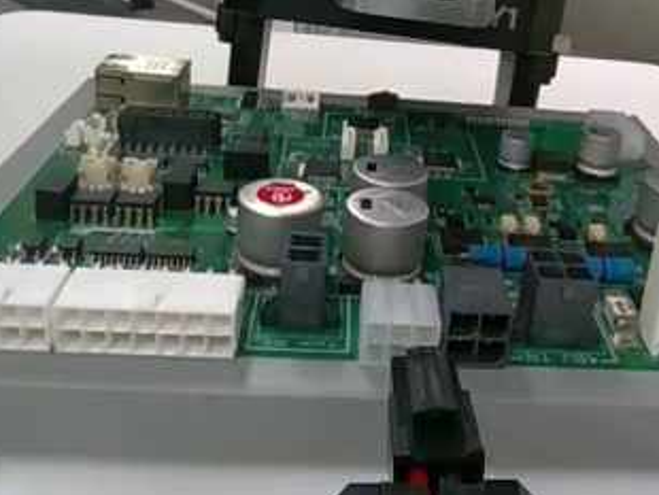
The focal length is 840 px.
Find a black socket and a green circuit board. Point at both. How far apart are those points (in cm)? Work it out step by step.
Black socket: pixel (481, 306), depth ≈ 15.9 cm
Green circuit board: pixel (162, 198), depth ≈ 20.7 cm
Difference in the image plane ≈ 7.9 cm
Depth difference = 20.7 - 15.9 = 4.8 cm
Straight-line distance = √(difference in the image plane² + depth difference²) = √(7.9² + 4.8²) = 9.2 cm
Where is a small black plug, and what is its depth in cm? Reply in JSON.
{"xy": [434, 436], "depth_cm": 11.7}
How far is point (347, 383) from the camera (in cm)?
15.2
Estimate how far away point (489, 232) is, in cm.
21.2
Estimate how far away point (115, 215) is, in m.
0.20
